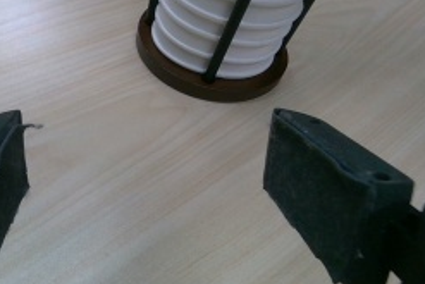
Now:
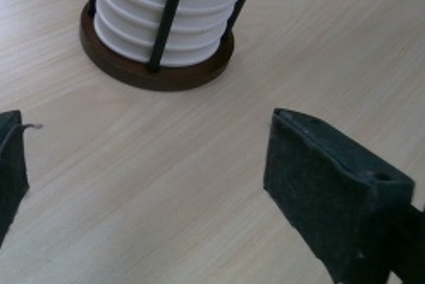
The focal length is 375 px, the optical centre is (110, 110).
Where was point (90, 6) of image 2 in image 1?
[148, 15]
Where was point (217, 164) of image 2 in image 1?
hidden
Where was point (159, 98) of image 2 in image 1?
[212, 108]
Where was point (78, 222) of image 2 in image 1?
[134, 221]
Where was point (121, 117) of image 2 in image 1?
[175, 124]
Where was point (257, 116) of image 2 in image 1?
hidden
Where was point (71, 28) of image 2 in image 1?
[129, 35]
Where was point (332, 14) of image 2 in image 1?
[388, 35]
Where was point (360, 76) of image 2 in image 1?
[416, 99]
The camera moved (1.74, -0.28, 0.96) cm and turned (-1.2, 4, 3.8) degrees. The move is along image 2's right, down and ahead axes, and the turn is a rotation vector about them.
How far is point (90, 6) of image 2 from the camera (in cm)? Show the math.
In image 1: (148, 15)
Lens distortion: small
With the camera's turn undone = (148, 15) rotated by (1.2, -4, -3.8) degrees = (115, 6)
Parallax in x = 115 - 90 = 25 px
Pixels from centre = 115 - 110 = 5 px
Depth = (focal length * move right - pixels from centre * move ahead) / parallax = (375 * 1.74 - 5 * 0.96) / 25 = (652.5 - 4.8) / 25 = 647.7 / 25 = 25.9 cm
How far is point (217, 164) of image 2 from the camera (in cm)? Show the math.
In image 1: hidden, so can't triangulate
Depth by eye ~ 20.2 cm
